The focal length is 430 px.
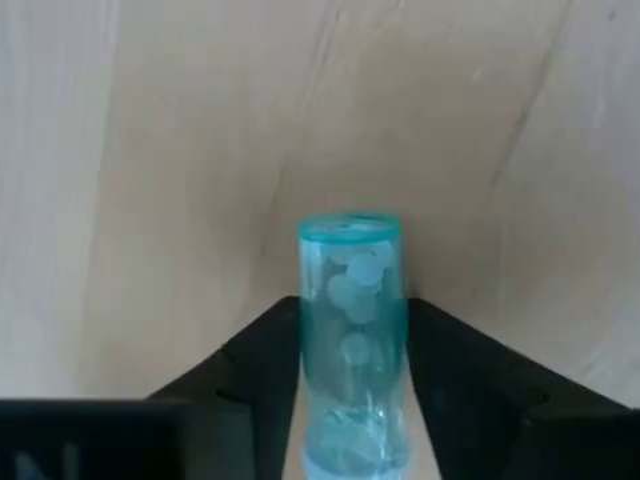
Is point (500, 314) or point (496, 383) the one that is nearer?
point (496, 383)

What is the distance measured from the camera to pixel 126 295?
0.390 ft

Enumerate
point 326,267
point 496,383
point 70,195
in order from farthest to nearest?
point 70,195 > point 326,267 > point 496,383

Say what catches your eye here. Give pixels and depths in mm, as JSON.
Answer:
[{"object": "teal bottle", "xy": [351, 339], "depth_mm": 92}]

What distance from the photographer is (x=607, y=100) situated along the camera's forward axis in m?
0.081

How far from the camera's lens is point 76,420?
3.5 cm

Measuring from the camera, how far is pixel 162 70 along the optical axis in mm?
97

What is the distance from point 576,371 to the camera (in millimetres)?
100

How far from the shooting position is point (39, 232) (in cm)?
11.8

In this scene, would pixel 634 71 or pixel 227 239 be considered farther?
pixel 227 239

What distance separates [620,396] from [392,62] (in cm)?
9.2

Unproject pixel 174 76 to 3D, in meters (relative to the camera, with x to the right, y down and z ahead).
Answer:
(-0.033, -0.037, 0.097)

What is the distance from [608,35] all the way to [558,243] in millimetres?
40

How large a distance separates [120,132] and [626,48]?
0.352ft

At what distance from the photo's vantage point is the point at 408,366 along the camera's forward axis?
4.17 inches

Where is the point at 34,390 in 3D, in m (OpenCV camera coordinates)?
(-0.094, 0.049, 0.140)

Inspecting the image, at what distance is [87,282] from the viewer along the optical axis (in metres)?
0.120
